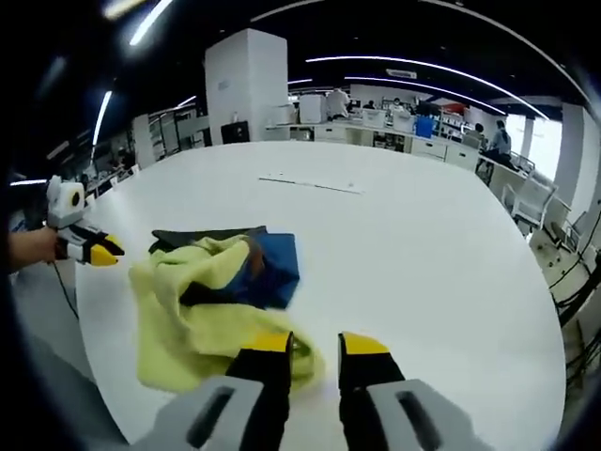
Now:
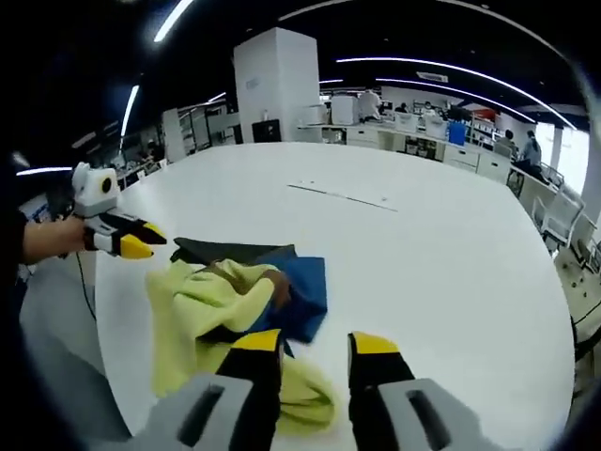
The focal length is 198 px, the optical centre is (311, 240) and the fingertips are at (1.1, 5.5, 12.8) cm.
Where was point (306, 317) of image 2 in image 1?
[278, 283]
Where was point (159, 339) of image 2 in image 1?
[143, 323]
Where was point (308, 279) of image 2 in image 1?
[280, 251]
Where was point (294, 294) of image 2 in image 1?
[267, 263]
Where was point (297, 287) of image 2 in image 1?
[269, 258]
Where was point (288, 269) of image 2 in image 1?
[260, 243]
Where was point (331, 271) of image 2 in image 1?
[301, 246]
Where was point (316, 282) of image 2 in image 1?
[288, 254]
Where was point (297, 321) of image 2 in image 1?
[271, 288]
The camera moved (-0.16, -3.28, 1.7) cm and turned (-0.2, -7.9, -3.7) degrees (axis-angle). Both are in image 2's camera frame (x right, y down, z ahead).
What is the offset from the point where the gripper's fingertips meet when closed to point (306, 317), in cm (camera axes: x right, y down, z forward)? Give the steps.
Same point in image 1: (278, 283)
Lens distortion: too large to triangulate
Estimated depth ≈ 19.8 cm
Right of the camera ≈ -0.5 cm
Down from the camera ≈ 8.1 cm
From the fingertips = (right, down, depth) - fingertips = (-0.5, 8.1, 19.8) - (1.1, 5.5, 12.8) = (-1.6, 2.6, 7.0) cm
Would closing now pinch that exact spot? no
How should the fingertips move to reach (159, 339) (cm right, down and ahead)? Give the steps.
Same point in image 1: (143, 323)
Lens distortion: too large to triangulate
Estimated depth ≈ 16.6 cm
Right of the camera ≈ -18.7 cm
Down from the camera ≈ 12.2 cm
From the fingertips = (right, down, depth) - fingertips = (-18.7, 12.2, 16.6) - (1.1, 5.5, 12.8) = (-19.8, 6.7, 3.8) cm
Would closing now pinch that exact spot? no
